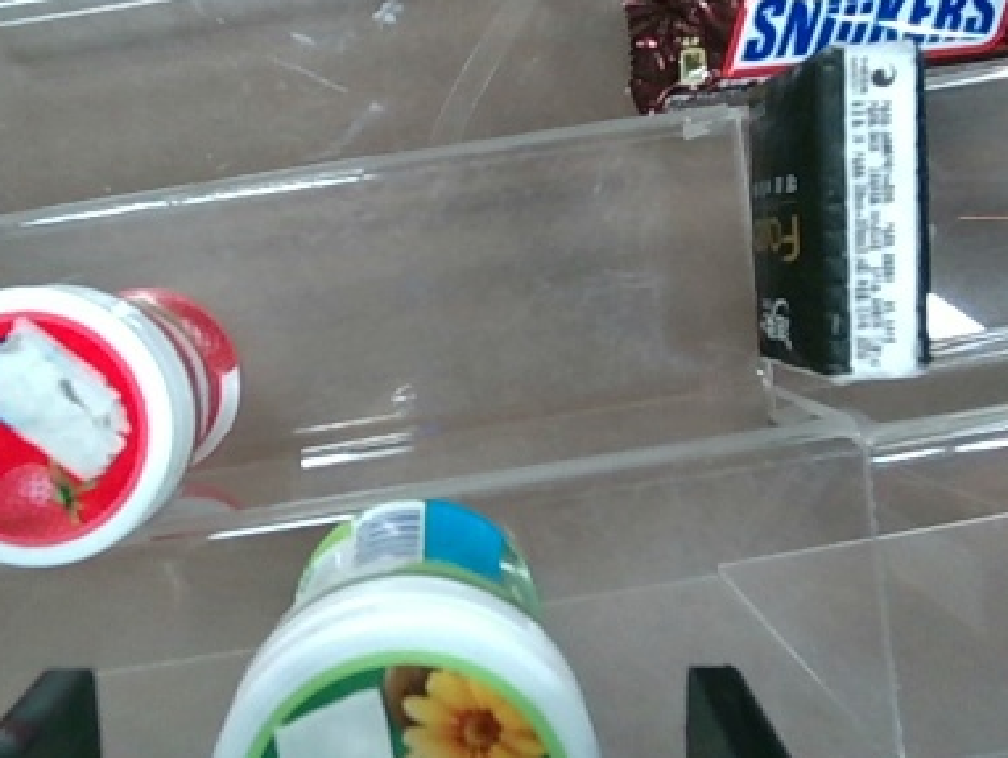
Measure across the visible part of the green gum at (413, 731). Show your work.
Physical span ≈ 5.1 cm
Opposite edges: (220, 731), (595, 731)
Span in the image = 595 − 220 = 375 px
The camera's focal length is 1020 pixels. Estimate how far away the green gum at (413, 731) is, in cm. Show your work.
Distance = focal length × physical span / span in the image = 1020 × 5.1 / 375 = 13.9 cm
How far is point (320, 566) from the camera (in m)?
0.195
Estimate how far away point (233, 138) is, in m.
0.362
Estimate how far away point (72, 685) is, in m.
0.133
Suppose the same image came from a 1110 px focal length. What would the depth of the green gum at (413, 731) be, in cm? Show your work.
Distance = focal length × physical span / span in the image = 1110 × 5.1 / 375 = 15.1 cm
